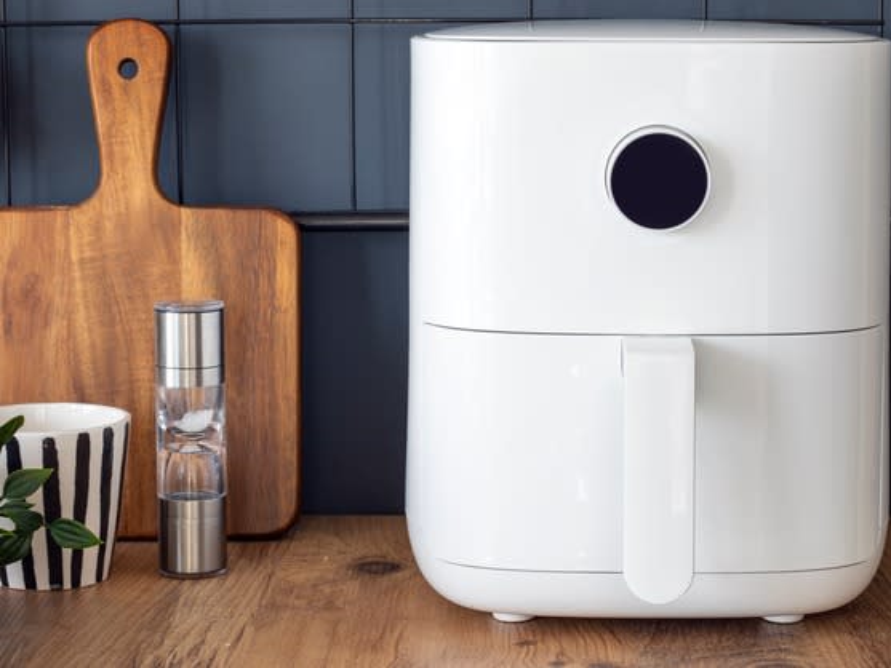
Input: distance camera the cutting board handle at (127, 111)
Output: 144 centimeters.
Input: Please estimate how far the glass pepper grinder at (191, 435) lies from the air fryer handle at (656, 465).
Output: 31 centimeters.
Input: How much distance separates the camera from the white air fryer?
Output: 126 centimeters.
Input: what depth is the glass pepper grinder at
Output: 139 centimeters.
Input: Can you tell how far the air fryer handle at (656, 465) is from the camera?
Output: 124 centimeters.
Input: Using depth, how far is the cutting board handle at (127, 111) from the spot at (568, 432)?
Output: 37 centimeters.
